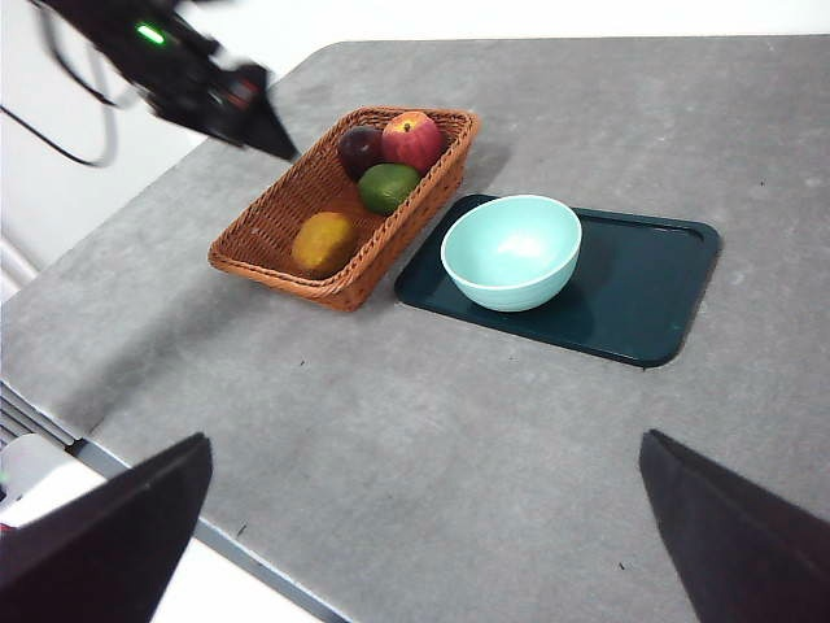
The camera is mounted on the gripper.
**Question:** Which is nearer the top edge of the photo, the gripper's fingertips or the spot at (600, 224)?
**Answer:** the spot at (600, 224)

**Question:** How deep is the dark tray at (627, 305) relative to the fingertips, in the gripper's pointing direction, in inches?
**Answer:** 13.8 in

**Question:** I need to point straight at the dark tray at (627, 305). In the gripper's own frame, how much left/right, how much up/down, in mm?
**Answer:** right 167 mm and down 101 mm

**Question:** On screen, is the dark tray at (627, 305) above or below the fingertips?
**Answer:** above

